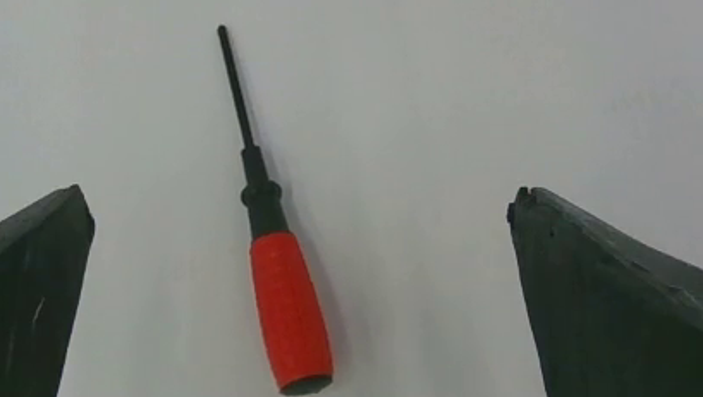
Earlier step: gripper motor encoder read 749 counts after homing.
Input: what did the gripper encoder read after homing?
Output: It read 749 counts.
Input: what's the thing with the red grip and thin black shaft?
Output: It's a screwdriver.
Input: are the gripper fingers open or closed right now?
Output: The gripper fingers are open.
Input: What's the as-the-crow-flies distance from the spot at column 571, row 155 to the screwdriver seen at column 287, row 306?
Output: 130mm
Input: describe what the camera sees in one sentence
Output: A screwdriver with a red and black handle lies on a plain white surface between two dark gripper fingers.
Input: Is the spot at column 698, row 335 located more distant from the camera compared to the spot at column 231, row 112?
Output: no
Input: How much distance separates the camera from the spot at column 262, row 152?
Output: 306mm
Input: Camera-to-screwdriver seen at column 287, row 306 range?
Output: 269mm
